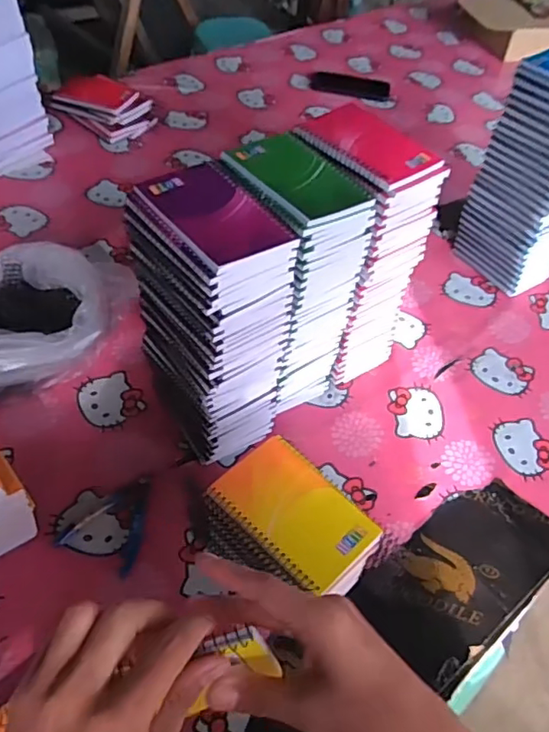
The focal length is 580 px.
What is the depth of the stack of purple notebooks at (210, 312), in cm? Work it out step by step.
Endpoints: (201, 164), (242, 453)
True size ≈ 30.2 cm
Size in pixels = √((242 - 201)² + (453 - 164)²) = 292 px
Distance = focal length · true size / size in pixels = 580 · 30.2 / 292 = 60.0 cm
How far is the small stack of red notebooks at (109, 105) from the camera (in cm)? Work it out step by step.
Endpoints: (67, 81), (146, 131)
True size ≈ 17.2 cm
Size in pixels = √((146 - 67)² + (131 - 81)²) = 93 px
Distance = focal length · true size / size in pixels = 580 · 17.2 / 93 = 107.3 cm
